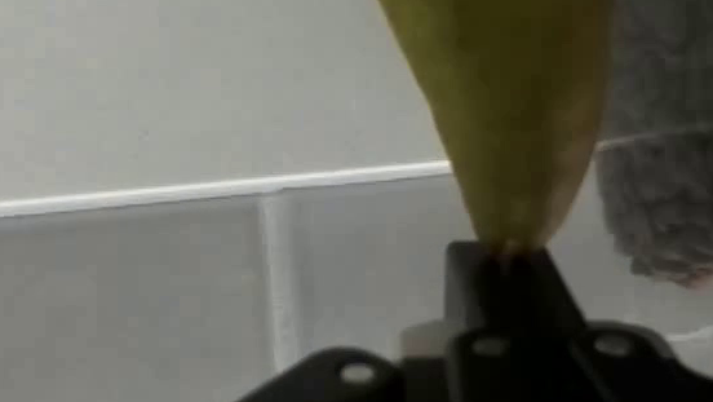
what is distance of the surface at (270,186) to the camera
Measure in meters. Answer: 0.265 meters from the camera.
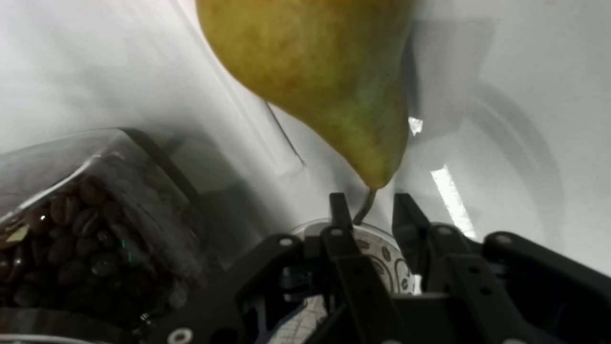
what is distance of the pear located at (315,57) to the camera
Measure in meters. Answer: 0.091 meters from the camera.
